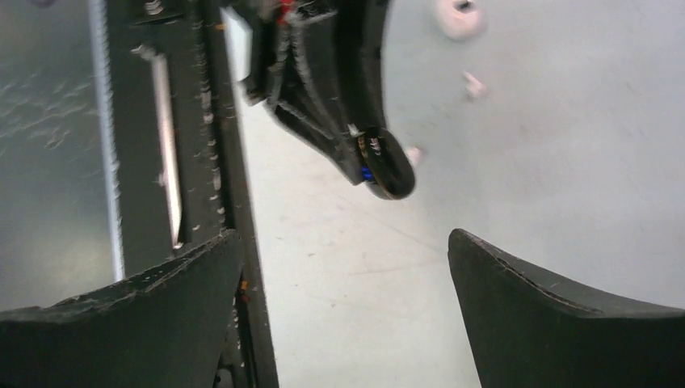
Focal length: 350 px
> the depth at the point at (329, 251) (cm)? Digits only.
38
> the depth at the point at (45, 305) (cm)? Digits only.
38
> the depth at the point at (511, 144) (cm)? Digits only.
39
> the depth at the point at (67, 85) (cm)? Digits only.
42
> the depth at the point at (411, 250) (cm)? Digits only.
38
> the depth at the point at (286, 281) (cm)? Digits only.
38
> So how far away from us is the point at (157, 229) in this picture (cm)? Digits only.
39
> Between the point at (157, 229) and the point at (286, 281), what's the distance (cm)? Digits only.
16
